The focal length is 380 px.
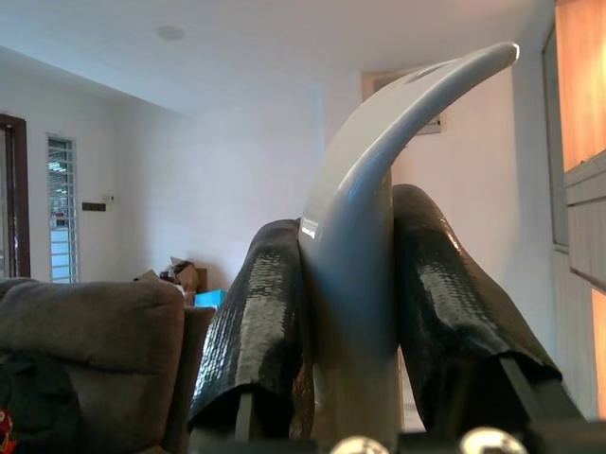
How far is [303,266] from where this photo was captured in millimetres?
74

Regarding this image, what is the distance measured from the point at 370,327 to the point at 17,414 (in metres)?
1.198

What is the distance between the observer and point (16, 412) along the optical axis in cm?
94.3

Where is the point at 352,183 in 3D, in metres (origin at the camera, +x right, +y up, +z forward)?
(0.009, 0.008, 0.068)

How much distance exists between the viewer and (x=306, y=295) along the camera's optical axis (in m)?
0.072

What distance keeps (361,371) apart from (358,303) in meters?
0.016

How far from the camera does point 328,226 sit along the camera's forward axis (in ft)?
0.229

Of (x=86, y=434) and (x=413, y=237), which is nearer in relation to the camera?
(x=413, y=237)

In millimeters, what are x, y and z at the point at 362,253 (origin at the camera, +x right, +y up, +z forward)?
(11, -5, 70)

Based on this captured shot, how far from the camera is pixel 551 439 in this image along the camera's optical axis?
6.3cm

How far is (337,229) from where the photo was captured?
6.9cm

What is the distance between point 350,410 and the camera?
0.082 metres

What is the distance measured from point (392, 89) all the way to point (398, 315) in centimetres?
4.5

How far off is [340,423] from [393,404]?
0.041 ft

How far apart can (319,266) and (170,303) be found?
110.4cm

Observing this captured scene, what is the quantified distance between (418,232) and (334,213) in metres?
0.017

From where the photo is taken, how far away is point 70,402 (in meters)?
0.974

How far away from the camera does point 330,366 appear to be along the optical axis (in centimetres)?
7.9

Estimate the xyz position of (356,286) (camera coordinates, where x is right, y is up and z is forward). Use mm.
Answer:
(10, -12, 73)

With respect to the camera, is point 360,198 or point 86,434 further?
point 86,434
